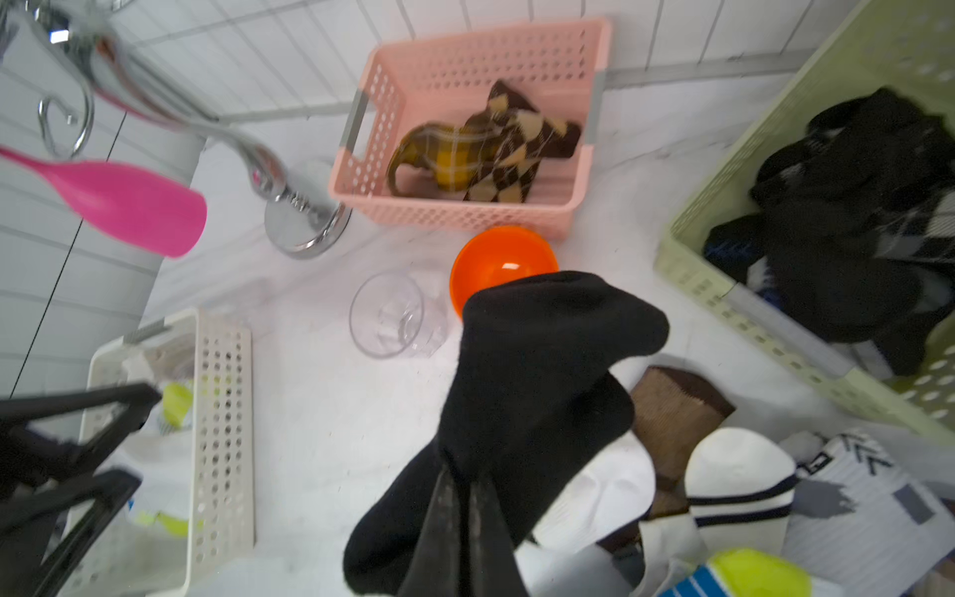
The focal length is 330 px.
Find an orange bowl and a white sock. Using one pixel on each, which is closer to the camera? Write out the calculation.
Orange bowl: at (509, 253), depth ≈ 36.4 cm
White sock: at (741, 471), depth ≈ 25.9 cm
Compare the depths: 25.9 < 36.4
Closer: white sock
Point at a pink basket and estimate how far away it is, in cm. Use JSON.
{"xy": [429, 79], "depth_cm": 46.3}
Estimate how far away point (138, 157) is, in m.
0.608
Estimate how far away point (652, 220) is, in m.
0.359
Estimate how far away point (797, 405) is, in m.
0.284
